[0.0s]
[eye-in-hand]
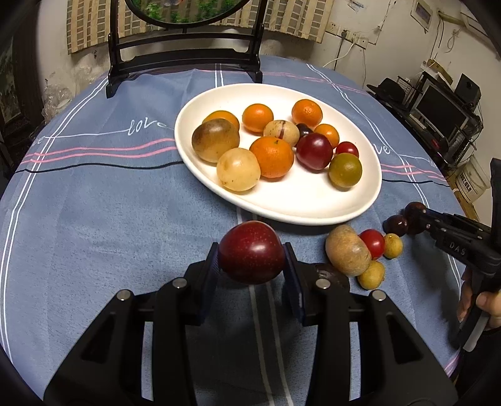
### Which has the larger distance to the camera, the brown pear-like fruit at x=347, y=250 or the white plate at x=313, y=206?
white plate

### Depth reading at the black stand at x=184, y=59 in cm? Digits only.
34

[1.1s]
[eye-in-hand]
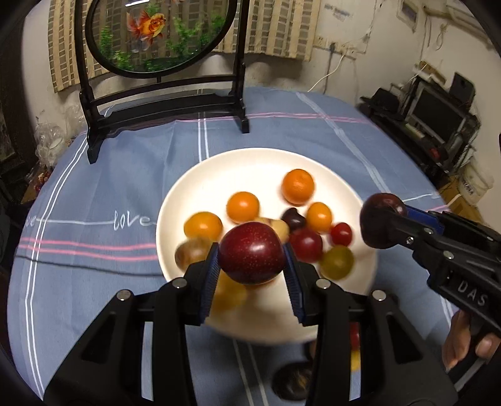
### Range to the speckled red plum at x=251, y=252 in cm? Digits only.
9

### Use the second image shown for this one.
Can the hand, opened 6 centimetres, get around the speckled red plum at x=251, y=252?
yes

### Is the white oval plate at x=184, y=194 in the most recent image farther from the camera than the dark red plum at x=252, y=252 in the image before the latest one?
yes

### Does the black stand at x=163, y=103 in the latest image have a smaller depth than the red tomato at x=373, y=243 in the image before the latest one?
no

